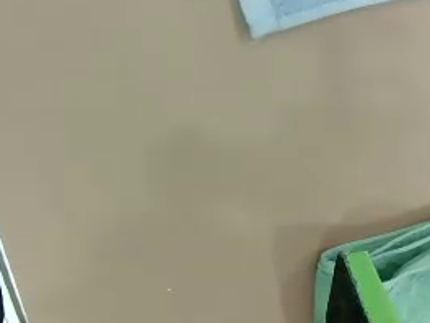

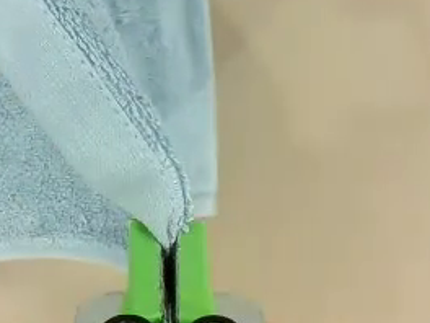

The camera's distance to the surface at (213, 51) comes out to 9.0 in.
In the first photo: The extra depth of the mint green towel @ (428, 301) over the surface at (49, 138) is 2.6 in.
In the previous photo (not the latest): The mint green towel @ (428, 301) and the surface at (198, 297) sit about 6.6 in from each other.
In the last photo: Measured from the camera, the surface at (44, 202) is 9.1 in away.
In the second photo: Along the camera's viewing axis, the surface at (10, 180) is 8.8 in out.
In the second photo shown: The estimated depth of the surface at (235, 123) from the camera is 9.6 in.
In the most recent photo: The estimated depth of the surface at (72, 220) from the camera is 9.3 in.
